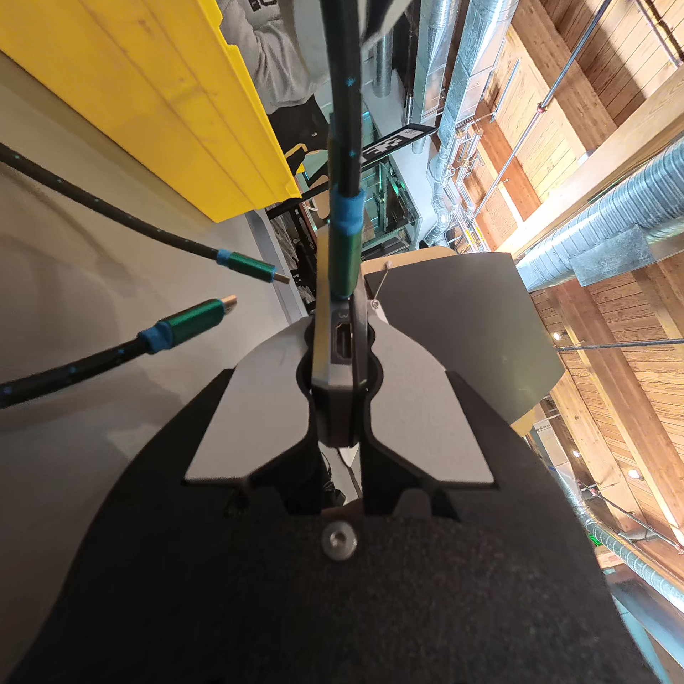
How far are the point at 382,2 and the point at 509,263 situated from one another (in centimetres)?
65.4

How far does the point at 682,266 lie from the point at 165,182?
3700 mm

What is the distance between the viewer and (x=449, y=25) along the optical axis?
10.498 ft

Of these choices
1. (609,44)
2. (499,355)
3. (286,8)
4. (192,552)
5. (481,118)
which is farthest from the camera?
(481,118)

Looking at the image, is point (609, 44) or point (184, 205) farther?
point (609, 44)

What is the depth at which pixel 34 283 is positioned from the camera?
0.12 metres

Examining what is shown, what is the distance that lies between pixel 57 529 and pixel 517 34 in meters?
4.37

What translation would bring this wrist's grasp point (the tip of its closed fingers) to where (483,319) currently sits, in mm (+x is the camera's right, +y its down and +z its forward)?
(247, -29, 357)

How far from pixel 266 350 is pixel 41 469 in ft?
0.27

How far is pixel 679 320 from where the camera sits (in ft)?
7.78

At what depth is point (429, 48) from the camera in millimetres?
3454

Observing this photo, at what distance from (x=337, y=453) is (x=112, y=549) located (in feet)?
1.27

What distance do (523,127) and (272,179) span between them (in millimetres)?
4678

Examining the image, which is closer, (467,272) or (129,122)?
(129,122)

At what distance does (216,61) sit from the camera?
174 mm

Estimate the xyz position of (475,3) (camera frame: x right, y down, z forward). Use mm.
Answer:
(1221, -3103, 2633)

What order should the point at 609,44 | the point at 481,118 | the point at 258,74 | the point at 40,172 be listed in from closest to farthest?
1. the point at 40,172
2. the point at 258,74
3. the point at 609,44
4. the point at 481,118

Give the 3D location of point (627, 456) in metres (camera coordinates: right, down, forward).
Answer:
(4.109, 1.650, 4.135)

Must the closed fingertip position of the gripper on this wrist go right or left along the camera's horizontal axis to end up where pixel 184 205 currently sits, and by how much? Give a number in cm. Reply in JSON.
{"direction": "left", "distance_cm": 15.0}

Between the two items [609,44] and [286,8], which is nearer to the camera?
[286,8]

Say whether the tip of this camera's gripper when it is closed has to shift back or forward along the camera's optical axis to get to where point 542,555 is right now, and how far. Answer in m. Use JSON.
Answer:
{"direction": "back", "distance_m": 0.092}

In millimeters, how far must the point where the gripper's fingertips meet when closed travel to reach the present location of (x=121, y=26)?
190

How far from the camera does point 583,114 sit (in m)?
2.59

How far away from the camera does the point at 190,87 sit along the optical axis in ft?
0.60

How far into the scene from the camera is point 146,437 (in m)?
0.13

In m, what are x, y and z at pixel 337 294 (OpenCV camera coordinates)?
(-0.001, -0.017, 0.101)

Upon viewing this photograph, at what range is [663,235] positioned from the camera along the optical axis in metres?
1.78
